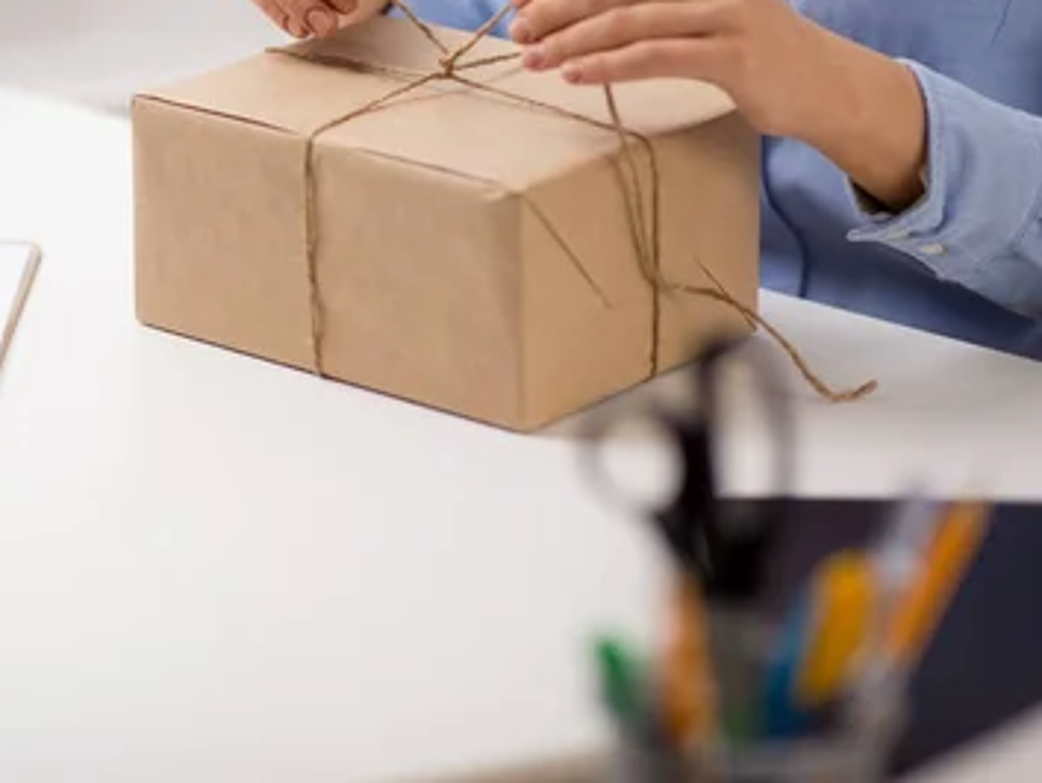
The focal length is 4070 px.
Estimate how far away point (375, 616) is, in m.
1.57
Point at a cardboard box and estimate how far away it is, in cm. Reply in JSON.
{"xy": [440, 225], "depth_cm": 168.4}
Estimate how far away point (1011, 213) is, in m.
1.78
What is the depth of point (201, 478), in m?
1.68
